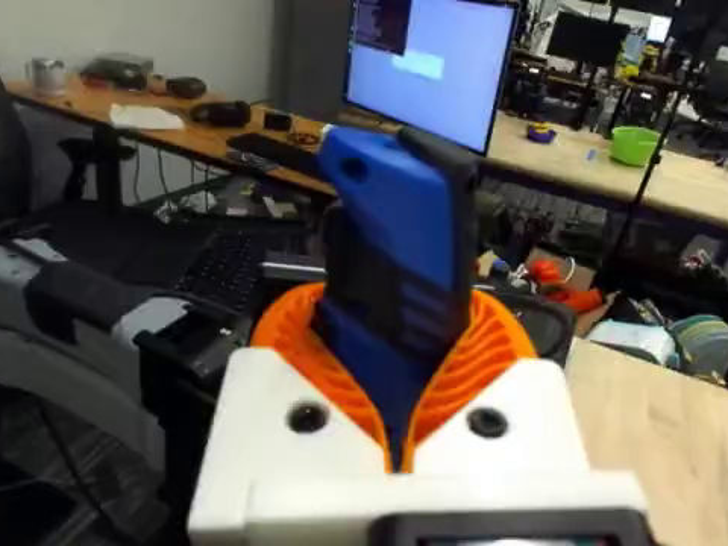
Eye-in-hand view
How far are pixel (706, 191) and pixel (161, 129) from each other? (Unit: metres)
2.062 metres

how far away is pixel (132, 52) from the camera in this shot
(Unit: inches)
95.4 inches

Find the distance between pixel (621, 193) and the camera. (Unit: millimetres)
2033 millimetres

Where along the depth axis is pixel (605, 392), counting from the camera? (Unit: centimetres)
74.5 centimetres

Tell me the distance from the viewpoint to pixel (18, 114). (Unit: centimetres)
187.6 centimetres

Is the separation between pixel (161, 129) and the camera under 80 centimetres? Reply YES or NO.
NO

